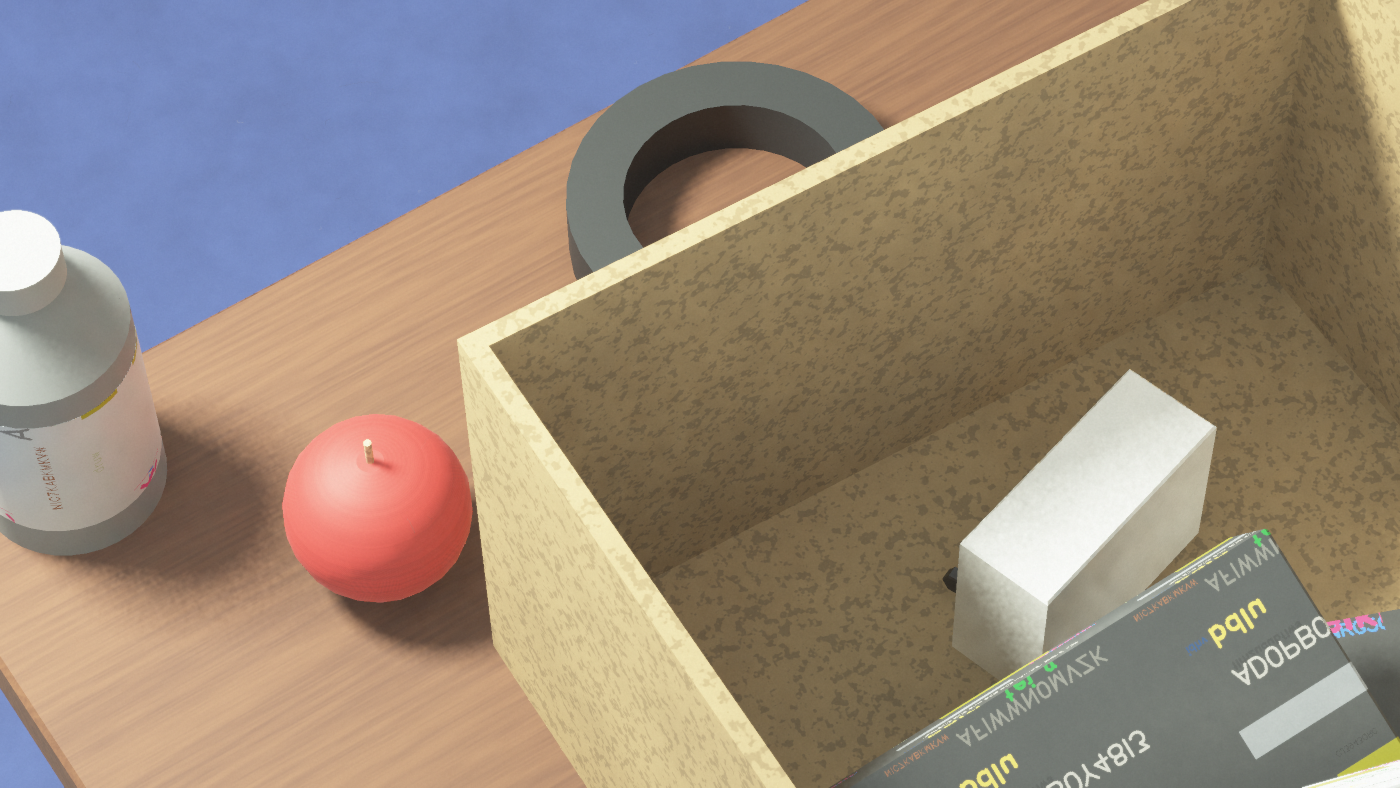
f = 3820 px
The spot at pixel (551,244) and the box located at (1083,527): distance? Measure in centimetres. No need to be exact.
24 centimetres.

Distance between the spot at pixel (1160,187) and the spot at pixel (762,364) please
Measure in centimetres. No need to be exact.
15 centimetres.

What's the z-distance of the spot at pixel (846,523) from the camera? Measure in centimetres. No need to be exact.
123 centimetres.

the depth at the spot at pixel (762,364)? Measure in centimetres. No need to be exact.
116 centimetres.

